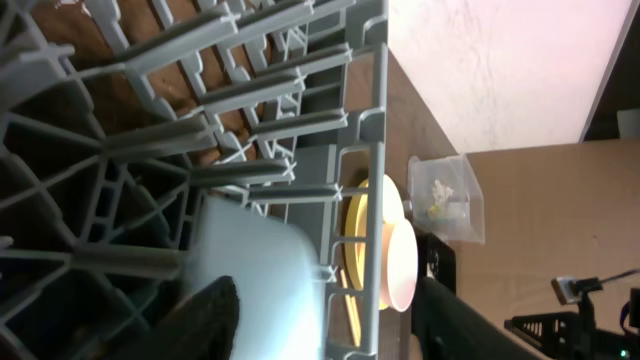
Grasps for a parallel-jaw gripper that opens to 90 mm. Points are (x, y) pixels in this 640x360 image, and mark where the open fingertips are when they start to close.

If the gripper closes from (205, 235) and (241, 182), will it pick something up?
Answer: No

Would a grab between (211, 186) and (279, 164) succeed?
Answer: Yes

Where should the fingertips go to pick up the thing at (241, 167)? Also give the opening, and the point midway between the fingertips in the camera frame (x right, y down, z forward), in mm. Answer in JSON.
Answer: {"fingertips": [[216, 135], [278, 202]], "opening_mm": 59, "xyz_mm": [-41, -5, 184]}

